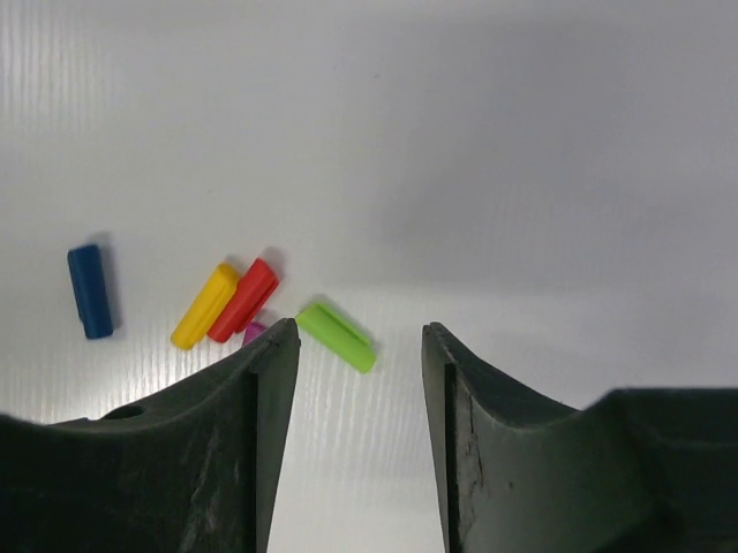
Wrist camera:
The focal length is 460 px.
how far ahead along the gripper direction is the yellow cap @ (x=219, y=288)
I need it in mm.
38 millimetres
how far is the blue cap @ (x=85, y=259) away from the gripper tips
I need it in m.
0.131 metres
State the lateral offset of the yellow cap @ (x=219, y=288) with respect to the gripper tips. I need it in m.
left: 0.066 metres
